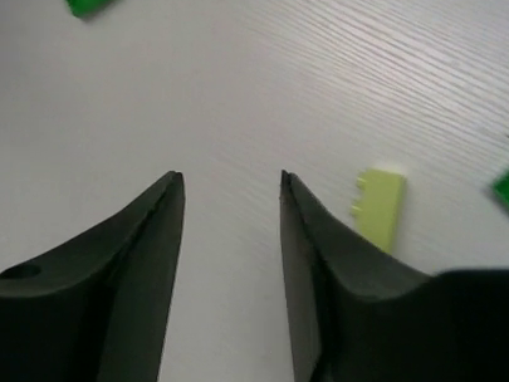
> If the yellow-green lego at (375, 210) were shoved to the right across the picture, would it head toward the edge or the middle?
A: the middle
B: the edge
B
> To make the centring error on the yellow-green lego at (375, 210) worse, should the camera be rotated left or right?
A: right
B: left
B
